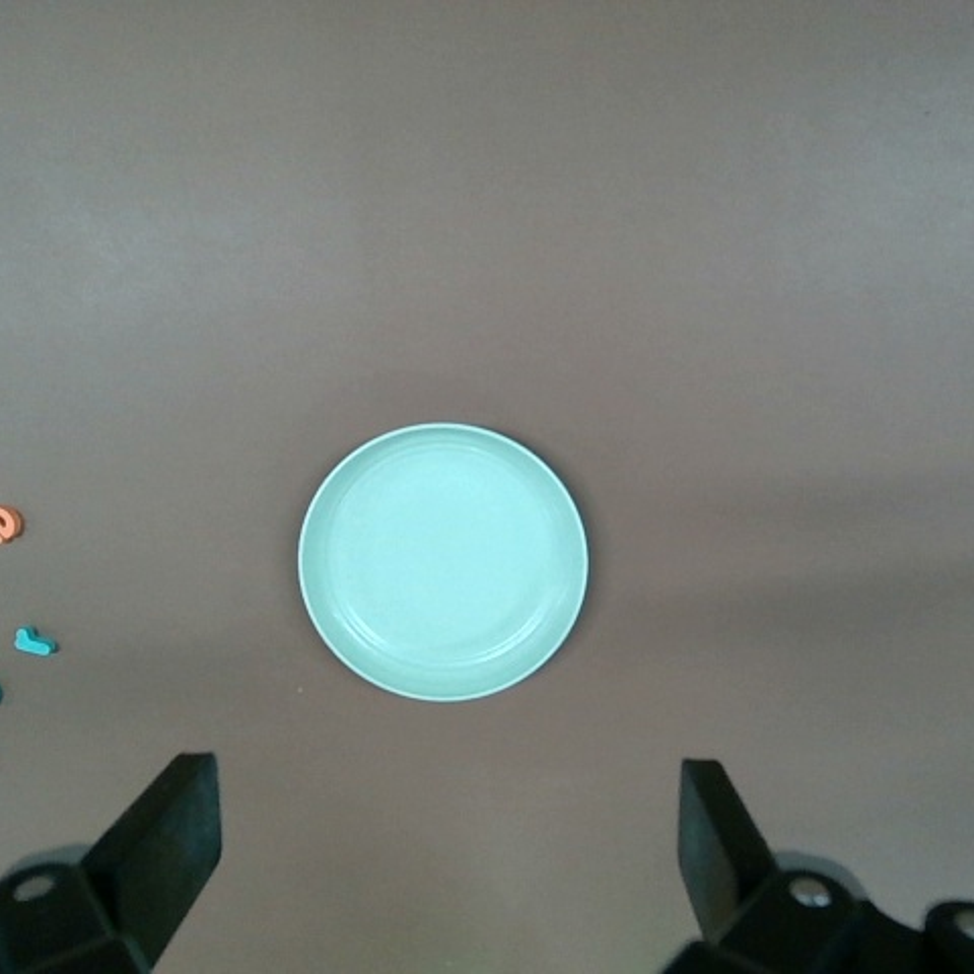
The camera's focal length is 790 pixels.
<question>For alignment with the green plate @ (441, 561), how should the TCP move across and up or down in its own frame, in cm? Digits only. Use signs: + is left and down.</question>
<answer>[+3.3, +3.7]</answer>
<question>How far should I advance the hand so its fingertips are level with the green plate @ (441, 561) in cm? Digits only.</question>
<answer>39.5</answer>
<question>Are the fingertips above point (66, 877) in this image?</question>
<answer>yes</answer>
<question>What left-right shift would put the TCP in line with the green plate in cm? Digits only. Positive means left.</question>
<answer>+3.3</answer>
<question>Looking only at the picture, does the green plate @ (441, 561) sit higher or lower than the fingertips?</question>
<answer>higher</answer>
